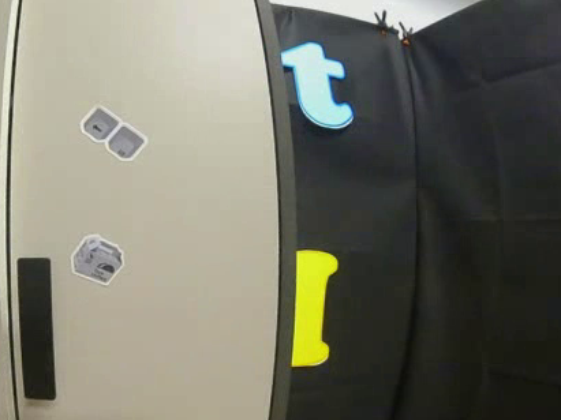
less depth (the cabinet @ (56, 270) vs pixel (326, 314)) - The cabinet @ (56, 270).
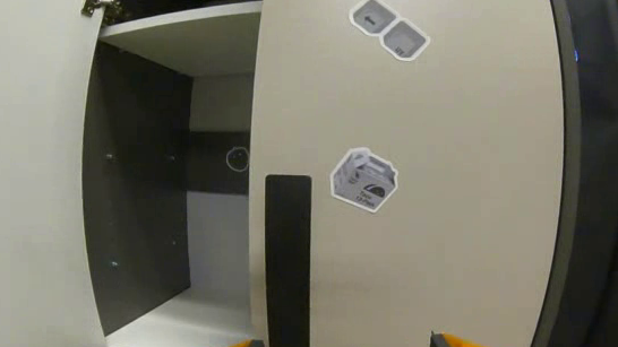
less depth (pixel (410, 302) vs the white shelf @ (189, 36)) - Pixel (410, 302).
